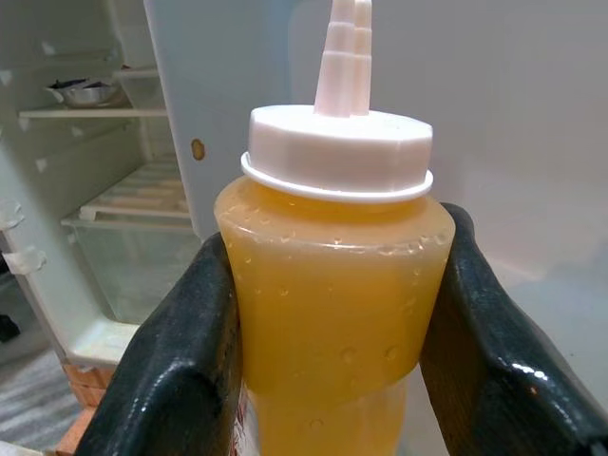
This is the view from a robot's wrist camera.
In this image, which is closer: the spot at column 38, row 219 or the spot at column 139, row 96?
spot at column 139, row 96

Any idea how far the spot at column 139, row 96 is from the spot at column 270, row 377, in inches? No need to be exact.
20

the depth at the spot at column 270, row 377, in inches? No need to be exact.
3

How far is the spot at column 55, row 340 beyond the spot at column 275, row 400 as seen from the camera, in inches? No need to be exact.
23

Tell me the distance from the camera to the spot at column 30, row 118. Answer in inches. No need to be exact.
22

